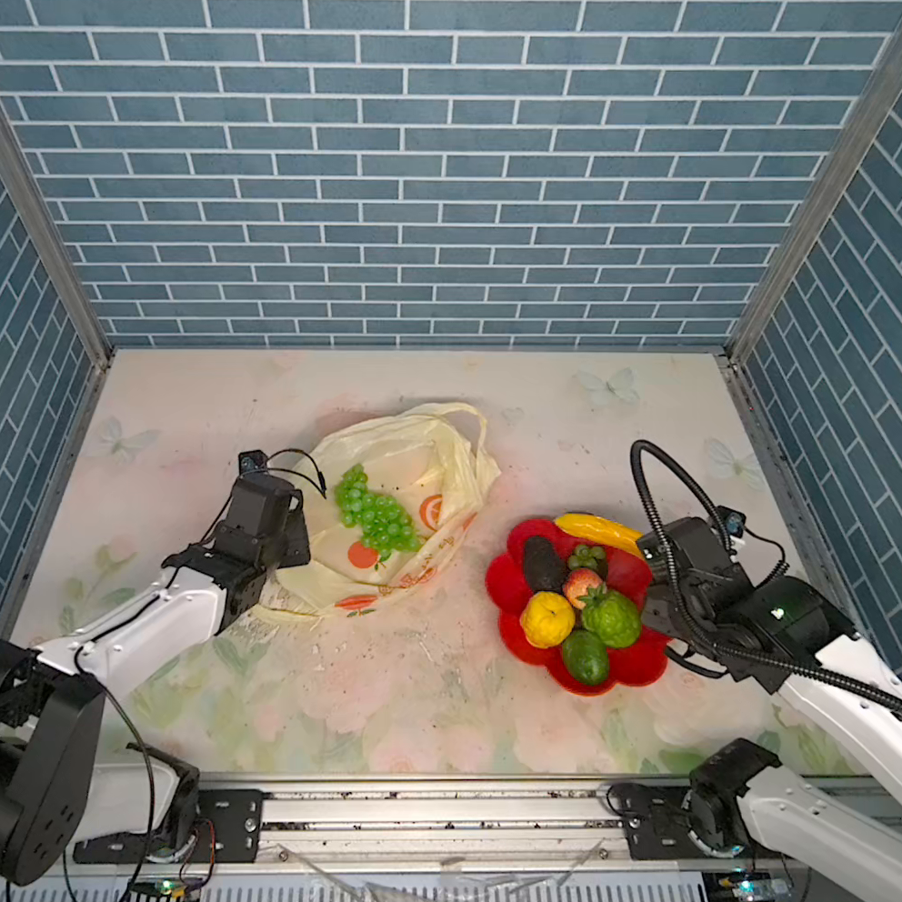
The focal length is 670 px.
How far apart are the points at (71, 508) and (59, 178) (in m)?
0.50
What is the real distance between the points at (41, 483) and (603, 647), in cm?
88.8
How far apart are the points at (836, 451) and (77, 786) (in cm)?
105.5
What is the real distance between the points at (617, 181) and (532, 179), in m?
0.13
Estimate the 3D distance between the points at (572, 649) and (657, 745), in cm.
15.0
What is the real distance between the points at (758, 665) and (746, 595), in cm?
8.1
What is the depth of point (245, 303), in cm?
119.1
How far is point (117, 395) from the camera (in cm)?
117.6
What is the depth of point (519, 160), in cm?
98.3
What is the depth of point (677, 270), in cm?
114.6
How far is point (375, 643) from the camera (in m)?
0.89
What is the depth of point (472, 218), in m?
1.06
